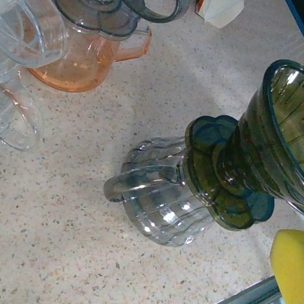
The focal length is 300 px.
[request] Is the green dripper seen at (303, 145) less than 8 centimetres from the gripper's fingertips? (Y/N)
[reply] N.
